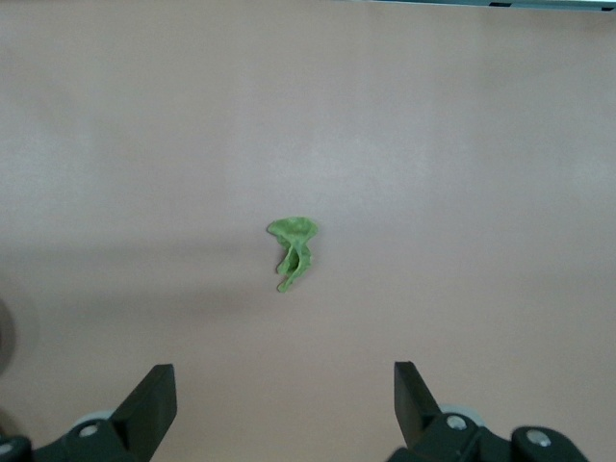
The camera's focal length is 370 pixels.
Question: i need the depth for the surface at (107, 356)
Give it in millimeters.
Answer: 605

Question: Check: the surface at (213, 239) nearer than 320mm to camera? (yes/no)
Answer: no

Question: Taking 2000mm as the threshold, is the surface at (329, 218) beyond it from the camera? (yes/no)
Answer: no

